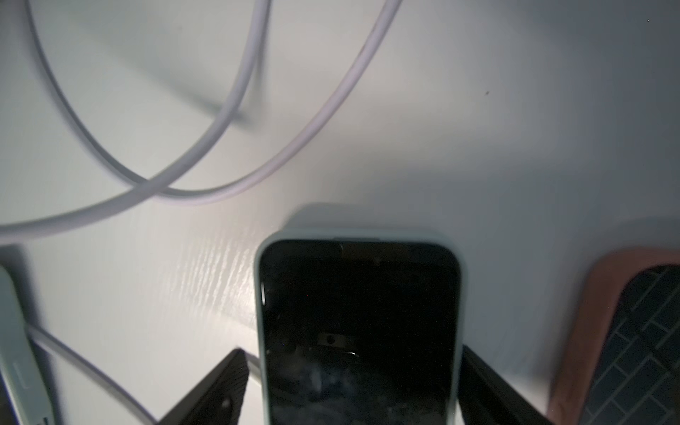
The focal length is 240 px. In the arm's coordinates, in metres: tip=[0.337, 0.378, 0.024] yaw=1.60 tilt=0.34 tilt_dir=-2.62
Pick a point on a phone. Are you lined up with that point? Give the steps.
Phone: pixel (360, 300)
Where the gripper would land: (344, 356)
Gap right in the picture ≈ 0.006 m
Gap up in the picture ≈ 0.025 m
Picture right, in the arm's axes = (cos(yaw), sin(yaw)) = (cos(1.60), sin(1.60)) = (-0.029, 1.000)
Picture up, in the arm's axes = (-sin(yaw), cos(yaw)) = (-1.000, -0.029)
Move = gap right × picture right + gap up × picture up = 0.006 × (-0.029, 1.000) + 0.025 × (-1.000, -0.029) = (-0.025, 0.005) m
Target = tip + move = (0.337, 0.378) + (-0.025, 0.005) = (0.312, 0.383) m
Distance to move = √((-0.025)² + 0.005²) = 0.025 m
Lined up (within 0.02 m)? 0.025 ≥ 0.02, so no
